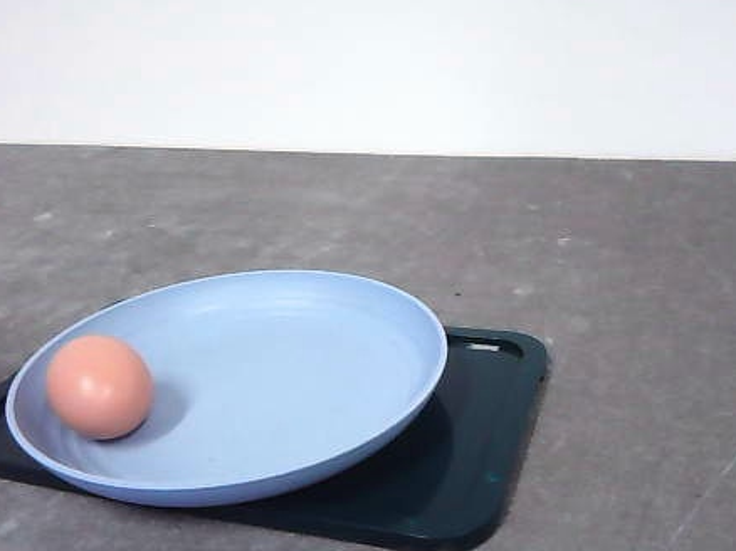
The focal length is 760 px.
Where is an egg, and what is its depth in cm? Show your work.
Location: (98, 382)
Edge pixels: (60, 347), (138, 426)
Apparent span = √((138 − 60)² + (426 − 347)²) = 111 px
Actual span ≈ 4.9 cm
Depth = focal length × actual span / apparent span = 760 × 4.9 / 111 = 33.5 cm
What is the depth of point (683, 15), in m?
0.610
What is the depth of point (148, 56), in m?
0.726
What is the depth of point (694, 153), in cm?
66.3
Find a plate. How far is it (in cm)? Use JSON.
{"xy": [288, 373], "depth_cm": 38.4}
